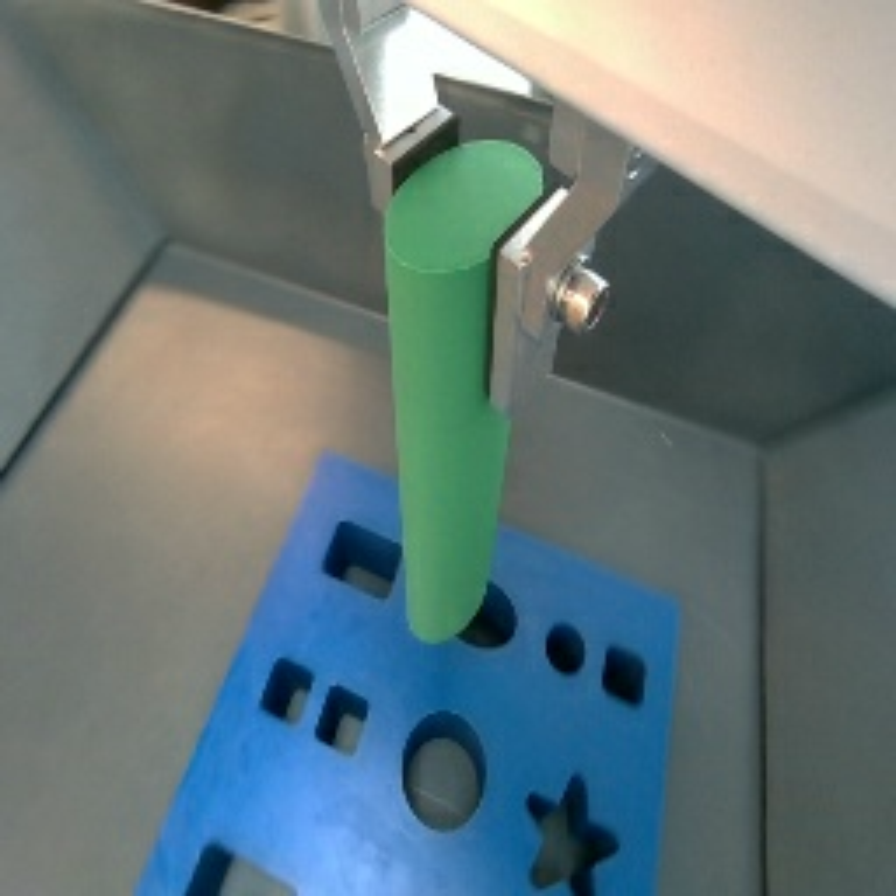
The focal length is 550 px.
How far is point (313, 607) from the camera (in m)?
0.31
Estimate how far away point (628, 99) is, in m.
0.07
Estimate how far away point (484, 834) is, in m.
0.26
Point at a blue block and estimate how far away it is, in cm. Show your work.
Position in the image: (568, 712)
Endpoints: (231, 672), (657, 849)
Size in the image = √((657 - 231)² + (849 - 672)²) = 461 px
True size ≈ 22.7 cm
Distance = focal length · true size / size in the image = 550 · 22.7 / 461 = 27.1 cm
